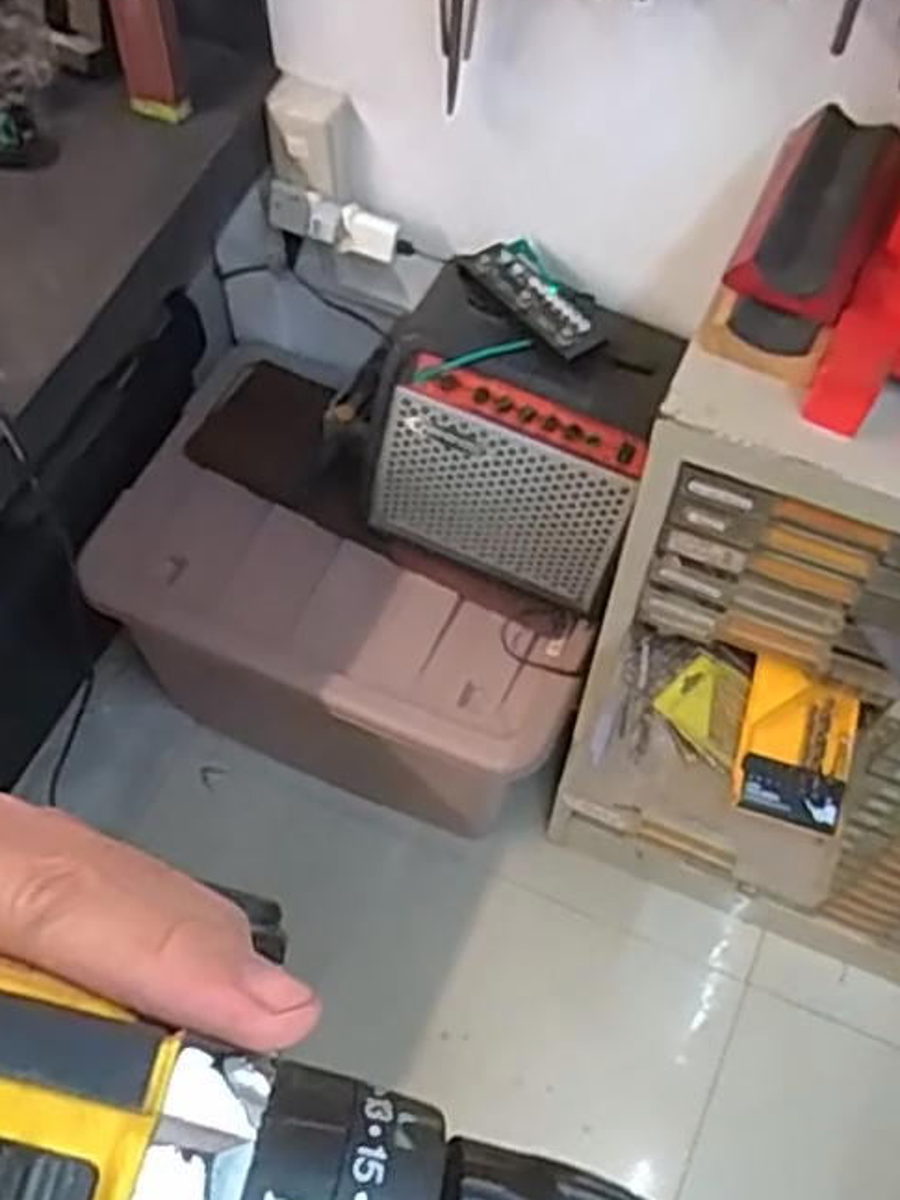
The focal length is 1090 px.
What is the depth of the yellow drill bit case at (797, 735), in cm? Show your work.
Edges: (811, 674), (778, 821)
True size ≈ 13.2 cm
Size in pixels = √((811 - 778)² + (821 - 674)²) = 151 px
Depth = focal length × true size / size in pixels = 1090 × 13.2 / 151 = 95.3 cm
